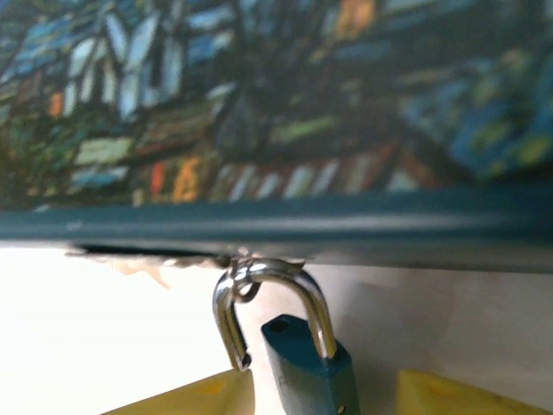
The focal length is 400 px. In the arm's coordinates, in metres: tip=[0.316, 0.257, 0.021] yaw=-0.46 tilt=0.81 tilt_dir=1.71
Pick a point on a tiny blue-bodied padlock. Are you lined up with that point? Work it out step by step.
Tiny blue-bodied padlock: at (317, 386)
Going straight down, the gripper lands at: (325, 388)
Offset right in the picture ≈ 0.007 m, ignoring height (the point only appears left of the landing spot because of the viewpoint)
Offset up in the picture ≈ 0.004 m
Picture right, in the arm's axes = (cos(yaw), sin(yaw)) = (cos(-0.46), sin(-0.46)) = (0.896, -0.444)
Picture up, in the arm's axes = (-sin(yaw), cos(yaw)) = (0.444, 0.896)
Move = offset right × picture right + offset up × picture up = 0.007 × (0.896, -0.444) + 0.004 × (0.444, 0.896) = (0.008, 0.000) m
New position = tip + move = (0.316, 0.257) + (0.008, 0.000) = (0.324, 0.257) m
Distance to move = √(0.008² + 0.000²) = 0.008 m
Lined up (within 0.02 m)? 0.008 < 0.02, so yes
